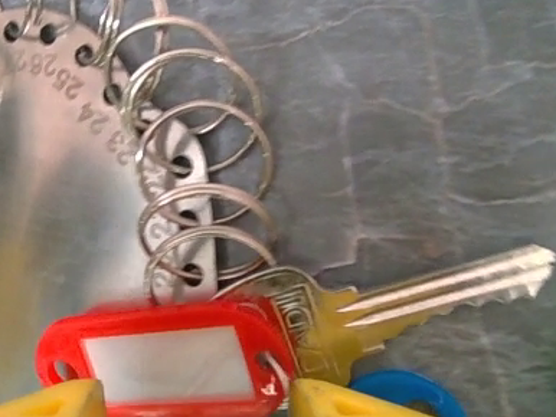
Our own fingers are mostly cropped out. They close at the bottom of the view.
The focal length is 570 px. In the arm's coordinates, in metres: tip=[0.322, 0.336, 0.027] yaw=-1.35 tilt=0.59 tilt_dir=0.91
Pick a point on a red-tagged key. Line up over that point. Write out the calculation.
Red-tagged key: pixel (176, 363)
Going straight down, the gripper lands at: (202, 401)
Gap right in the picture ≈ -0.005 m
Gap up in the picture ≈ 0.006 m
Picture right, in the arm's axes = (cos(yaw), sin(yaw)) = (cos(-1.35), sin(-1.35)) = (0.219, -0.976)
Picture up, in the arm's axes = (-sin(yaw), cos(yaw)) = (0.976, 0.219)
Move = gap right × picture right + gap up × picture up = -0.005 × (0.219, -0.976) + 0.006 × (0.976, 0.219) = (0.005, 0.006) m
New position = tip + move = (0.322, 0.336) + (0.005, 0.006) = (0.327, 0.342) m
Length of the move = √(0.005² + 0.006²) = 0.008 m
Lined up before moving (within 0.02 m)? 0.008 < 0.02, so yes
